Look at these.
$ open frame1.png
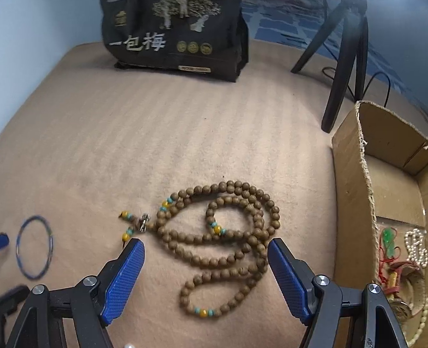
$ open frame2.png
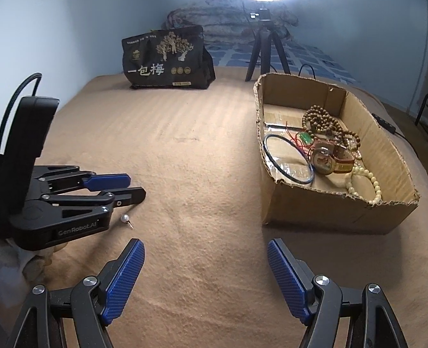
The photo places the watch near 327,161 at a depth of 19.7 cm.
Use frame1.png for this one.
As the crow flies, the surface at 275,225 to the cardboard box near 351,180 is 6.9 cm.
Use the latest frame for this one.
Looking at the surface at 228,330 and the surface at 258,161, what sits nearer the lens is the surface at 228,330.
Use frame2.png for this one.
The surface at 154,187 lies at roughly 22.0 cm from the camera.
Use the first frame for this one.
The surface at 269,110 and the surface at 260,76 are 7.7 cm apart.
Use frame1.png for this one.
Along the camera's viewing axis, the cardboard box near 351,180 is 12.2 cm out.
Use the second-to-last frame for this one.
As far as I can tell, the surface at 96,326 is 4.2 cm from the camera.
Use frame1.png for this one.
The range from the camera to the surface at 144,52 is 24.8 cm.
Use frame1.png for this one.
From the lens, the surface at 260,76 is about 25.6 cm away.
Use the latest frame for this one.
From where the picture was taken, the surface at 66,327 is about 10.4 cm away.
